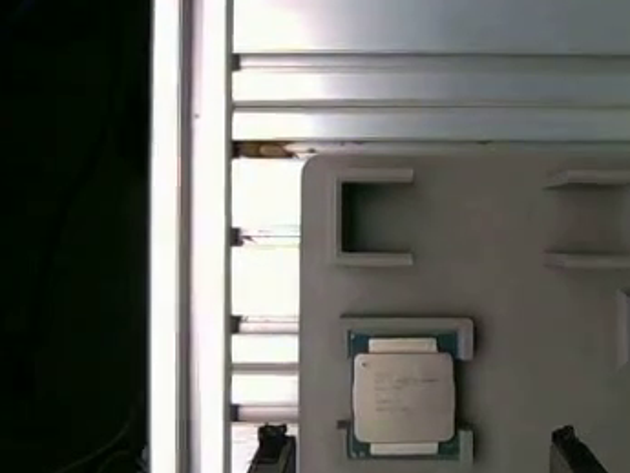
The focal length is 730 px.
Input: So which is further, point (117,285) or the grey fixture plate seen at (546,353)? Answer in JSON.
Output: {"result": "point (117,285)"}
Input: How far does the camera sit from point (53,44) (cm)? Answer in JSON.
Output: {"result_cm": 116.5}
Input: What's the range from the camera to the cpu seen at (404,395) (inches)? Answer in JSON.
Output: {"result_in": 12.2}
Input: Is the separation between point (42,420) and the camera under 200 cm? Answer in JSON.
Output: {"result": true}
